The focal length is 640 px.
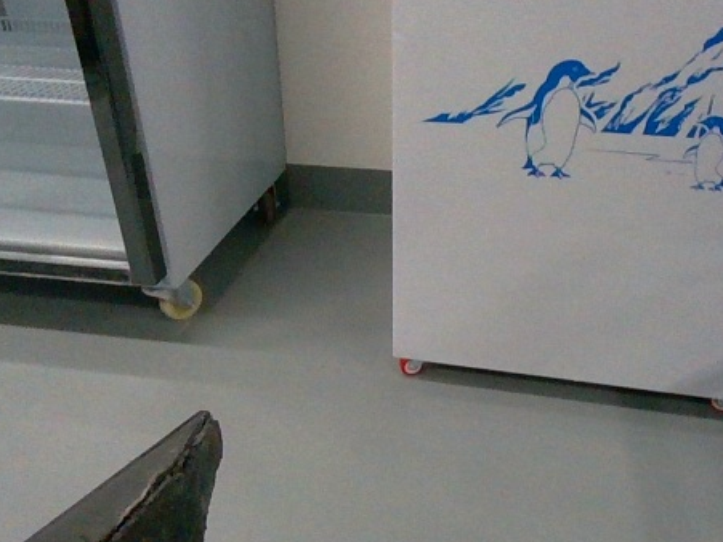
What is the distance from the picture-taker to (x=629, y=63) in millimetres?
600

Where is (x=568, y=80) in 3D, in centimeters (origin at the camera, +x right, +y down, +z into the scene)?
(20.3, -18.6, 62.1)

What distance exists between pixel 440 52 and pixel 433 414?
453 millimetres

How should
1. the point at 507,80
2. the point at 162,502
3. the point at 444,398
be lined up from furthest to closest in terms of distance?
the point at 444,398 > the point at 507,80 > the point at 162,502

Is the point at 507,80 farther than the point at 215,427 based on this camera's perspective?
Yes

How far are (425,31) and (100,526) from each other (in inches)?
24.95

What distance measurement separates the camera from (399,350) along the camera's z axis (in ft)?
2.761

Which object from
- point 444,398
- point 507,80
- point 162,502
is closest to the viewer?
point 162,502

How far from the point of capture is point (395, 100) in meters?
0.682

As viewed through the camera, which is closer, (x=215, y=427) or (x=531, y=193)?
(x=215, y=427)

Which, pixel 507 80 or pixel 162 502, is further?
pixel 507 80

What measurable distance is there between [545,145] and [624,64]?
105 mm

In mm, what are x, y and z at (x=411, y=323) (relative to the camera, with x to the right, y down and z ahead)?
(64, 67, 815)

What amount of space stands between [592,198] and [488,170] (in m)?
0.115

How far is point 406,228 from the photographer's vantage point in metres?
0.751

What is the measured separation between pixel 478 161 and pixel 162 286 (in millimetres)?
450

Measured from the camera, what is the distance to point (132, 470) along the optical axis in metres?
0.084

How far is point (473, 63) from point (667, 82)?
0.613 ft

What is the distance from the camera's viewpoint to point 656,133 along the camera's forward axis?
24.41 inches

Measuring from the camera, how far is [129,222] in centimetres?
84.4

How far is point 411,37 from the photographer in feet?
2.138

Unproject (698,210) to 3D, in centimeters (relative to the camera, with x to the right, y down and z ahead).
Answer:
(35.0, -6.3, 63.9)

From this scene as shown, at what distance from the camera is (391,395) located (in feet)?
2.854
